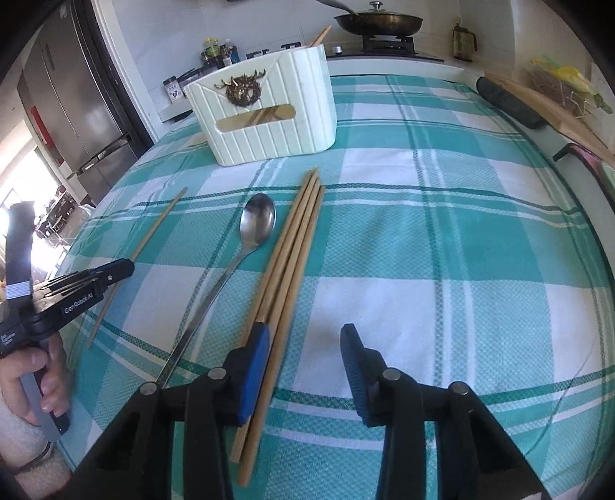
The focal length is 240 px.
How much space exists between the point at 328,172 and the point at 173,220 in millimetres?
179

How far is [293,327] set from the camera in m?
0.140

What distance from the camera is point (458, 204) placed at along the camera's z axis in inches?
6.56

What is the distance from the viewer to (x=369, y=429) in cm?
9.7

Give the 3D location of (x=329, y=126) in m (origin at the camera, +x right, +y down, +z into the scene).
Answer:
(0.030, -0.157, 0.233)

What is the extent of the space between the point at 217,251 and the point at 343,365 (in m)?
0.136

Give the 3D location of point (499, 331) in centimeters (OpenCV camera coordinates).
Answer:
(12.2, 4.1, 10.5)

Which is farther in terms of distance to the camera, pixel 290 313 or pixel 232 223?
pixel 232 223

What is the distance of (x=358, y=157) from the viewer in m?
0.231

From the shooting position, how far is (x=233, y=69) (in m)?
0.166

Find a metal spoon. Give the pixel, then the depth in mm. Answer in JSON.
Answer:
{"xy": [256, 223], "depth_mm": 177}

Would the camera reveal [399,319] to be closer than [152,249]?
Yes

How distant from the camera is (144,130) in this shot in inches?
24.99

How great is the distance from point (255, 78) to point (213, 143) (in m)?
0.104

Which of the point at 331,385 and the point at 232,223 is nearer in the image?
the point at 331,385

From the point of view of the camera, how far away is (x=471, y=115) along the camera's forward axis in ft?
0.869

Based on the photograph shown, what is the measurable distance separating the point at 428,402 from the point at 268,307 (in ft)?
0.357

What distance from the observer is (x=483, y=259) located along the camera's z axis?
134 millimetres
